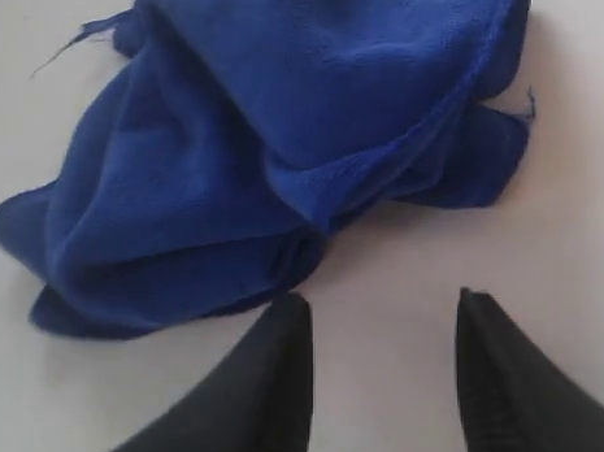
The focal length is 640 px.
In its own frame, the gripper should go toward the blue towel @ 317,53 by 2cm left and 4cm up.
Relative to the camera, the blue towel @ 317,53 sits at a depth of 19cm.
